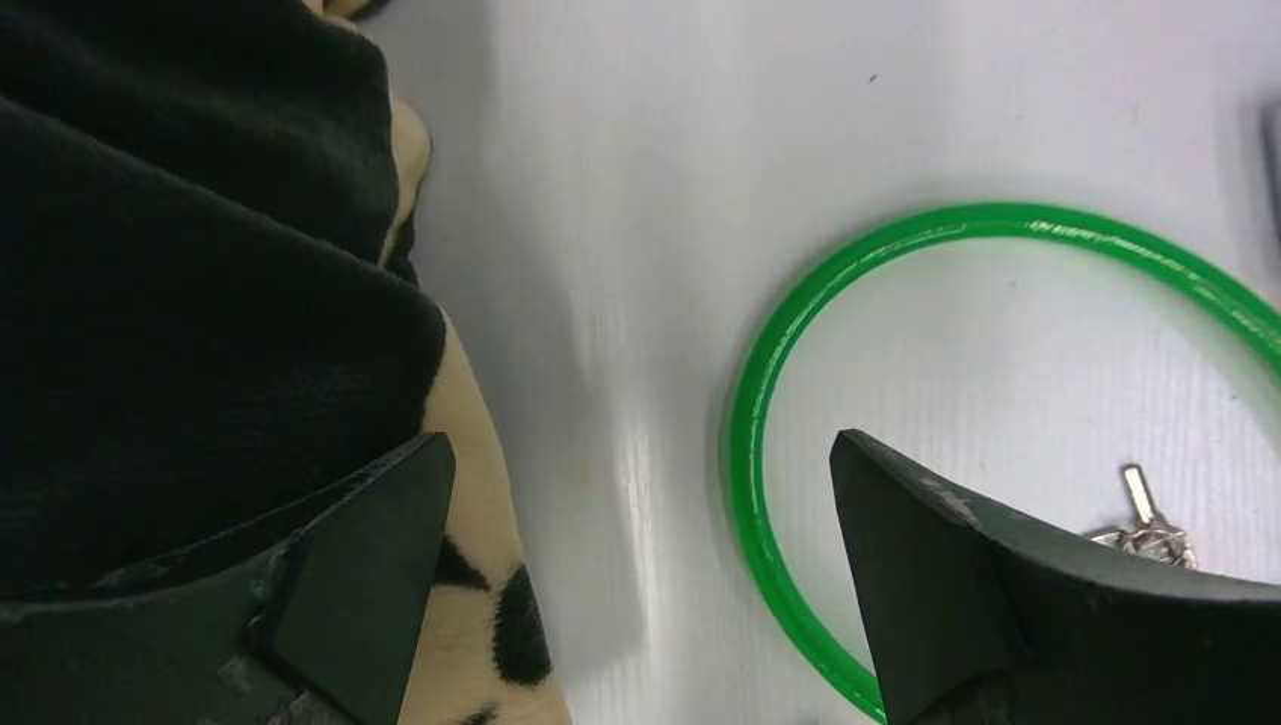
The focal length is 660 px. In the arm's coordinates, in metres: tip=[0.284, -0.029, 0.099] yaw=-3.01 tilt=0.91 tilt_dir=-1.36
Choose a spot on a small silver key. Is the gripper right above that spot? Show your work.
Small silver key: at (1159, 542)
Spot straight below the gripper: (668, 421)
Offset right in the image ≈ 0.168 m
Offset up in the image ≈ -0.041 m
Image right, in the arm's axes = (cos(yaw), sin(yaw)) = (cos(-3.01), sin(-3.01)) = (-0.991, -0.131)
Image up, in the arm's axes = (-sin(yaw), cos(yaw)) = (0.131, -0.991)
Move = offset right × image right + offset up × image up = 0.168 × (-0.991, -0.131) + (-0.041) × (0.131, -0.991) = (-0.172, 0.019) m
New position = tip + move = (0.284, -0.029) + (-0.172, 0.019) = (0.112, -0.010) m
Distance to move = √((-0.172)² + 0.019²) = 0.173 m
Lined up (within 0.02 m)? 0.173 ≥ 0.02, so no
